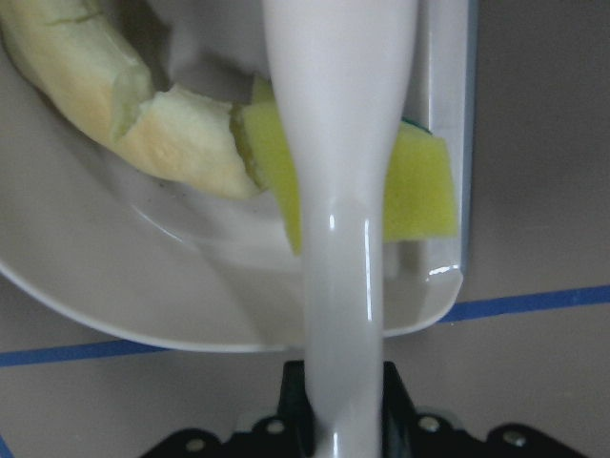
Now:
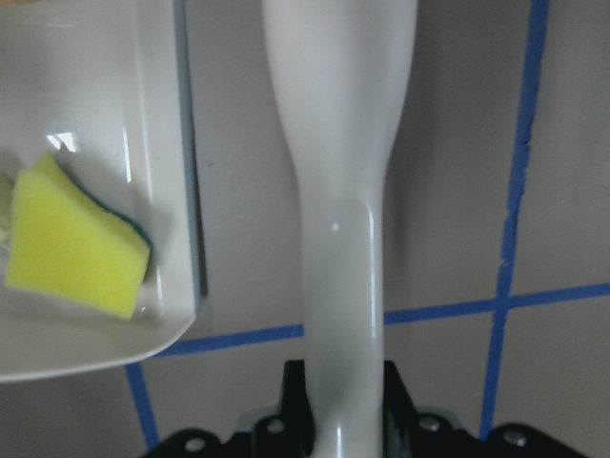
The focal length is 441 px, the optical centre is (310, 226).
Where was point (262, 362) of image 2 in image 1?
[500, 341]
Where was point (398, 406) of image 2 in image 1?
on the gripper
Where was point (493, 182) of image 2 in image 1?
out of view
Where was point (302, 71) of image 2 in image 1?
moved
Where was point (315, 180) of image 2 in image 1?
moved
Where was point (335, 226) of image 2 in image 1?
moved
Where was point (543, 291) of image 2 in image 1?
out of view
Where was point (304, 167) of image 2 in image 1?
moved
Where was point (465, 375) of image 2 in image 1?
out of view
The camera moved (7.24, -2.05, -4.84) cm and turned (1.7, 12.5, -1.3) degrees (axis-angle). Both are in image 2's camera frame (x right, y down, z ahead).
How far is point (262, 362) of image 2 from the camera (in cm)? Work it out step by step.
Match in image 1: (500, 341)
Lens distortion: small
Without the rotation = (500, 341) rotated by (-1.7, -12.5, 1.3) degrees = (393, 350)
Disparity in x = 393 - 262 = 131 px
Pixels from centre = 393 - 310 = 83 px
Depth = (focal length × move right - pixels from centre × move ahead) / disparity = (441 × 7.24 - 83 × (-4.84)) / 131 = (3192.84 - (-401.72)) / 131 = 3594.56 / 131 = 27.4 cm
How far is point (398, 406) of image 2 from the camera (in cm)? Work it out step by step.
Match in image 1: it moves with the camera, so can't triangulate
Depth by eye ≈ 12.5 cm
